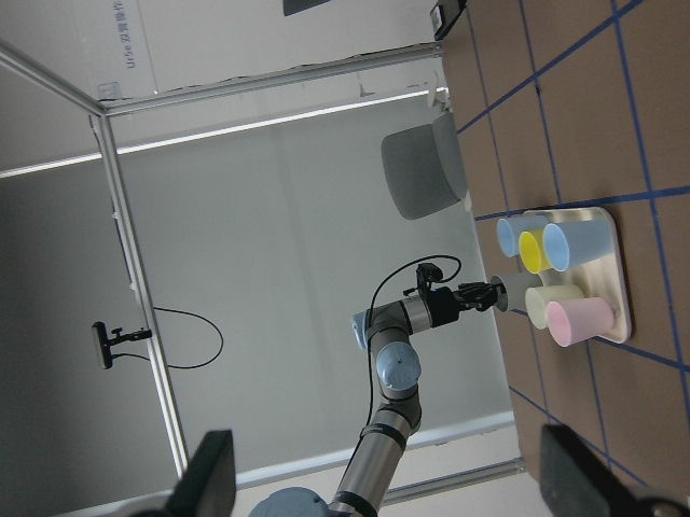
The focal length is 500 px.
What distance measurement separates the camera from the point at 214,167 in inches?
97.37

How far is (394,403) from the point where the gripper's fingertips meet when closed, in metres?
0.810

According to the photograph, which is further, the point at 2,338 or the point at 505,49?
the point at 2,338

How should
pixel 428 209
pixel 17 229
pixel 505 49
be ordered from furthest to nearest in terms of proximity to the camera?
pixel 17 229 > pixel 428 209 > pixel 505 49

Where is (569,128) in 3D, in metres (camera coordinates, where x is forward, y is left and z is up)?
(0.827, -0.367, 0.215)

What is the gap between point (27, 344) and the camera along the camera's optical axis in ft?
7.961

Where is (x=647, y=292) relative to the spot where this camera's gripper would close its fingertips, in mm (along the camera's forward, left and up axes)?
(559, -420, 9)

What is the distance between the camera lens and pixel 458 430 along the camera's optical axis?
2587 millimetres

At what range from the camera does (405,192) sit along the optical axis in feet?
7.222

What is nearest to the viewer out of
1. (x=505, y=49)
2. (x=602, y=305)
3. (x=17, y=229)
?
(x=602, y=305)

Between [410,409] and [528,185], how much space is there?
50.6 centimetres

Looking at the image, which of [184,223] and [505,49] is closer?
[505,49]

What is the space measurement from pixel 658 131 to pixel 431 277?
0.475 meters

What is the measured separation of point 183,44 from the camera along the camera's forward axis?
8.005 feet

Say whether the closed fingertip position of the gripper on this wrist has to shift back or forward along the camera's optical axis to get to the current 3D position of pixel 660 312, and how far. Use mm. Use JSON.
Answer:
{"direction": "forward", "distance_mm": 539}

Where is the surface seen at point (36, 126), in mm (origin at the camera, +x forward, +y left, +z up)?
(2370, 1477, 628)

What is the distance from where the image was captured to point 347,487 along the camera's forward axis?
31.64 inches

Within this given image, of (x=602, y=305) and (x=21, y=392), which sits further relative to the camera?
(x=21, y=392)

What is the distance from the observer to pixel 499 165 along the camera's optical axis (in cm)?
113.8

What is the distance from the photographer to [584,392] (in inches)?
37.93

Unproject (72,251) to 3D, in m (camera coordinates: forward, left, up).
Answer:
(2.413, 1.322, 0.034)

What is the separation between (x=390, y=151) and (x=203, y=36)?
110.5cm

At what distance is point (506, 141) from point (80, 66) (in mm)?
2212

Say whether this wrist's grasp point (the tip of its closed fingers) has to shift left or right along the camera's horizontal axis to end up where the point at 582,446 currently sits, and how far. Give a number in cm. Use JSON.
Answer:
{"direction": "right", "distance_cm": 4.9}

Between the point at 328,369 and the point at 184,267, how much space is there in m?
0.883

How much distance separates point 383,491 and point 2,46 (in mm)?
979

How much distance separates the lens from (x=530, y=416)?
1.273 m
